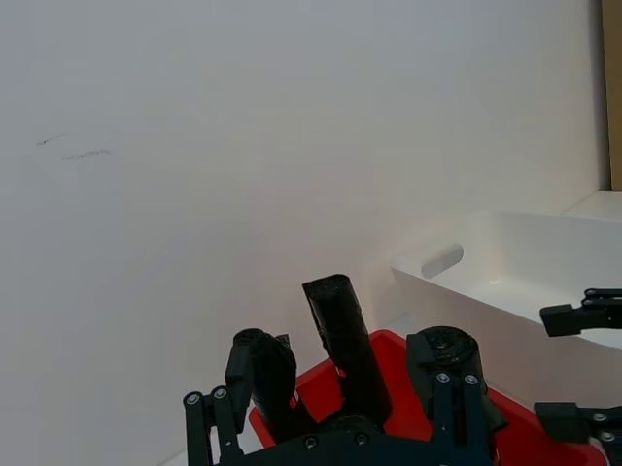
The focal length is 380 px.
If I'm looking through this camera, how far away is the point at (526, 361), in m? 0.337 meters
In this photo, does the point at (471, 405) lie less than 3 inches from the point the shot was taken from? no
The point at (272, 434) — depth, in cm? 35.1 centimeters
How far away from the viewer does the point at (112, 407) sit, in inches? 16.3 inches
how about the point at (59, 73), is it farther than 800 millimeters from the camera no
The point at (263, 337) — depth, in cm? 33.6 centimeters
